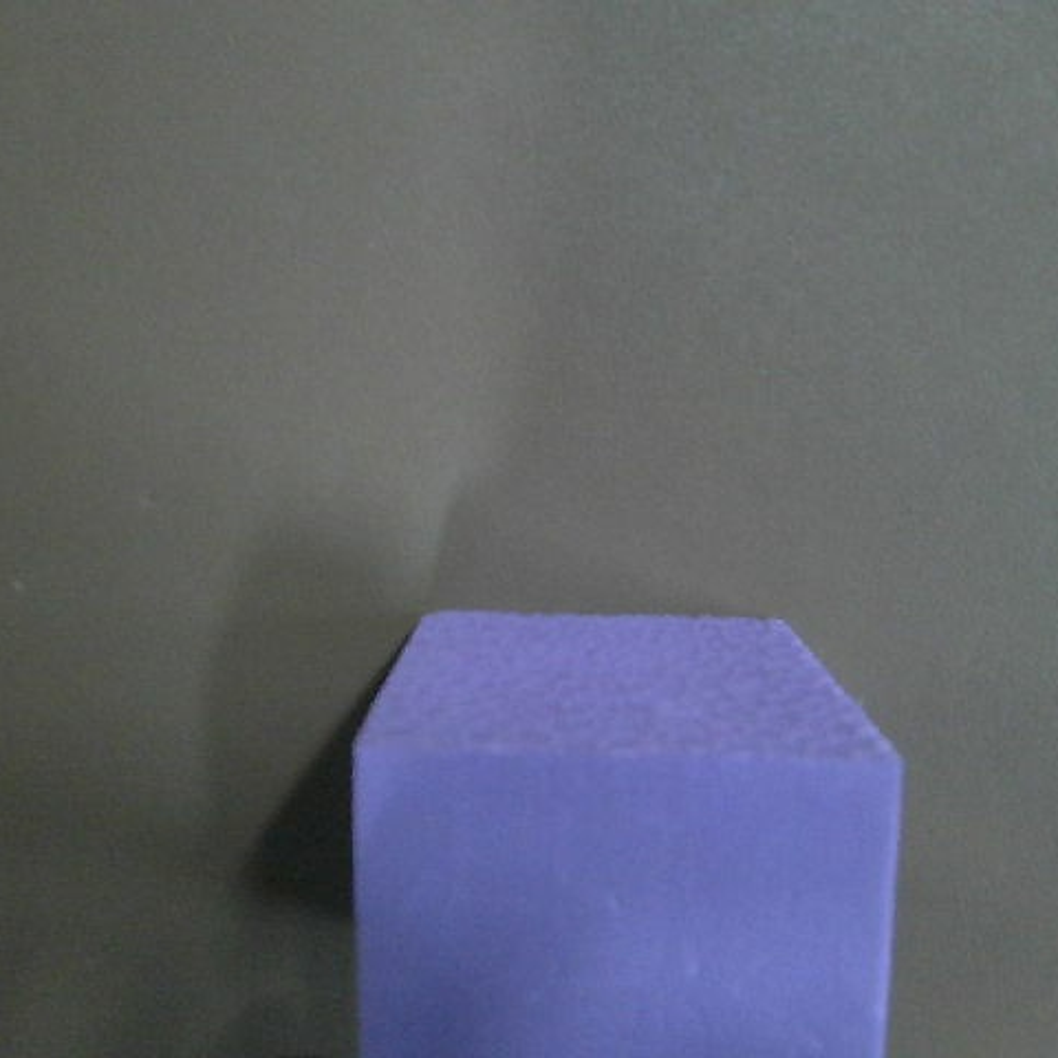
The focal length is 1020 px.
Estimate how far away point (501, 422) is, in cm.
16.8
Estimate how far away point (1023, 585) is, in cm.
17.2
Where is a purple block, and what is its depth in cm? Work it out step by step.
Location: (624, 821)
Edges: (355, 835), (895, 835)
Size in the image = 895 - 355 = 540 px
Actual size: about 5.8 cm
Distance = focal length * actual size / size in the image = 1020 * 5.8 / 540 = 11.0 cm
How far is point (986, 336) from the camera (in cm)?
16.6
